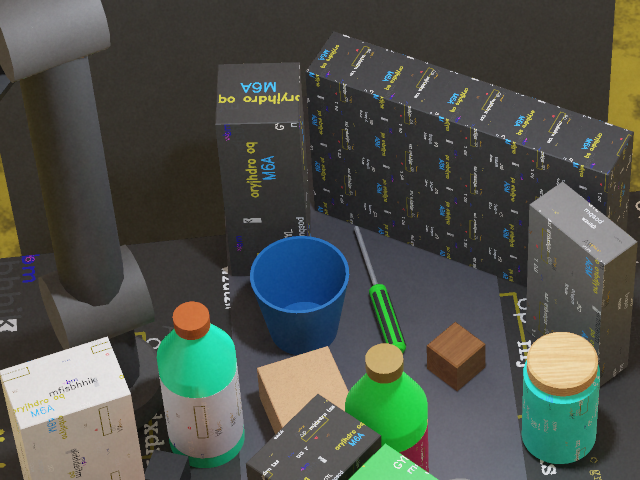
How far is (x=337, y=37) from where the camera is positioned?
2276 mm

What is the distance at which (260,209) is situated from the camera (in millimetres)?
2277

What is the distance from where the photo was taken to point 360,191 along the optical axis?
2341 millimetres

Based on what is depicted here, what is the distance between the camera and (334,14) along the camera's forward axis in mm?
2596

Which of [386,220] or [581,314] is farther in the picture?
[386,220]

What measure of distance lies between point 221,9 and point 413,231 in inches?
14.50

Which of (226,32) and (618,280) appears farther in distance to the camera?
(226,32)

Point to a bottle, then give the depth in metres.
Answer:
[200,389], 2.128 metres

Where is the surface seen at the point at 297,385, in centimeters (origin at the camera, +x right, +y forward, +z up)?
(-1.9, 221.1, -12.5)

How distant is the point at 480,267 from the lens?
2338mm

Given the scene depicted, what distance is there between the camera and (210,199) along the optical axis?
2.794 metres

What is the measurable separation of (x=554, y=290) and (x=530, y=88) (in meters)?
0.539

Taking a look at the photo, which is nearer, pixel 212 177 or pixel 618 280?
pixel 618 280

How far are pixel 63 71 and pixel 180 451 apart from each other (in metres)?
0.425

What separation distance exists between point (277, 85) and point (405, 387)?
0.322 metres

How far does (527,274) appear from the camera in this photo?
88.02 inches

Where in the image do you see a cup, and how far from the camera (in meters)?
(300,291), 2.314 meters

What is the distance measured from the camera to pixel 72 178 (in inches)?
79.19

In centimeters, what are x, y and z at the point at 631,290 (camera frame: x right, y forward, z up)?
(26.4, 218.0, -4.3)
